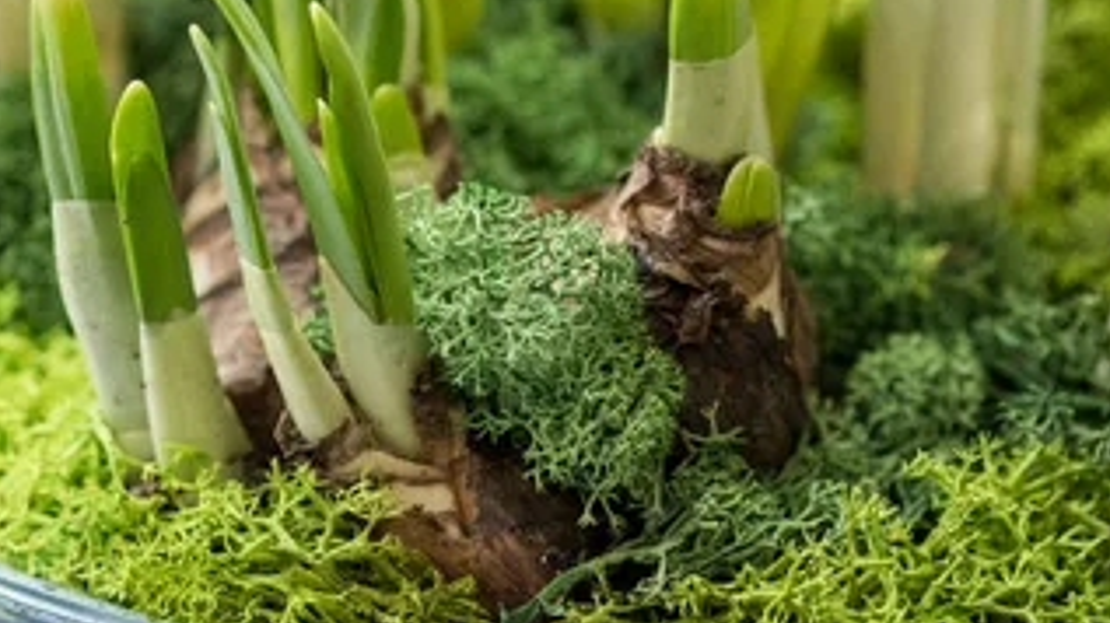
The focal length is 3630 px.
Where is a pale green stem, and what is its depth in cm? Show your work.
Pixel: (103, 316)
Edge pixels: (75, 197), (138, 456)
Size in pixels = sqrt((138 - 75)^2 + (456 - 197)^2) = 267 px
Actual size: about 3.1 cm
Distance from the camera = focal length * actual size / size in pixels = 3630 * 3.1 / 267 = 42.1 cm
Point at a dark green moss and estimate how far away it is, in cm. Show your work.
Pixel: (547, 341)
Edge pixels: (428, 197), (656, 495)
Size in pixels = sqrt((656 - 428)^2 + (495 - 197)^2) = 375 px
Actual size: about 4.3 cm
Distance from the camera = focal length * actual size / size in pixels = 3630 * 4.3 / 375 = 41.6 cm
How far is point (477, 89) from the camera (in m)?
0.497
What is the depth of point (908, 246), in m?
0.466
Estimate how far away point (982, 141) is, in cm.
48.7
